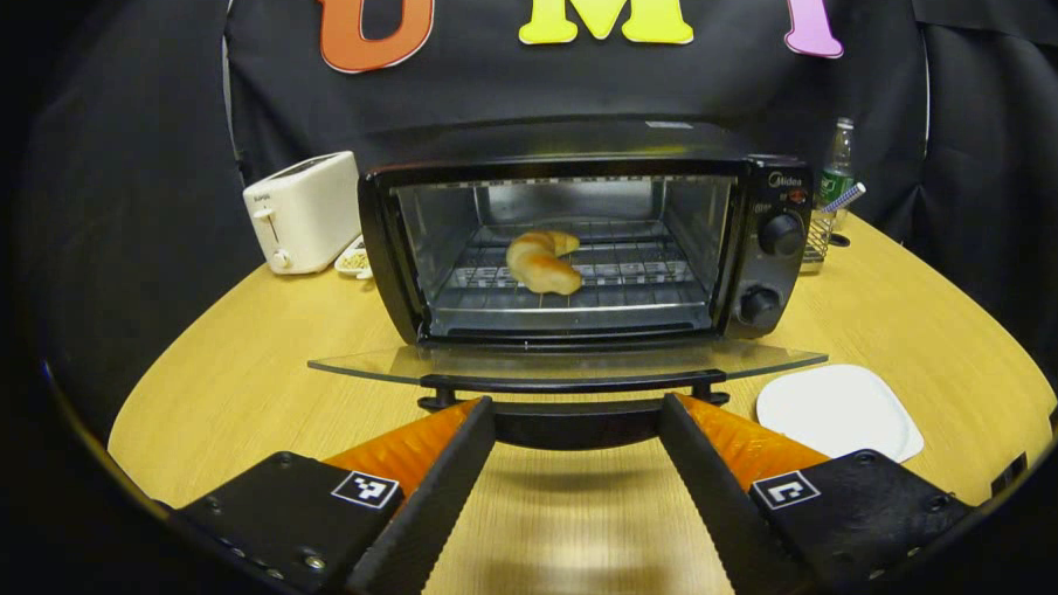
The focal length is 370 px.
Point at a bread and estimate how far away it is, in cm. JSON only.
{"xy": [544, 260], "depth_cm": 30.5}
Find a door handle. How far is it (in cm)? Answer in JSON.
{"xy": [572, 388], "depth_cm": 14.0}
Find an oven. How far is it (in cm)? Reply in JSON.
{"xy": [589, 241], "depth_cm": 41.3}
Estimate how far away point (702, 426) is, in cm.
11.2
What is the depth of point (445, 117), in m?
0.61
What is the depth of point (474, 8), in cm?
52.8
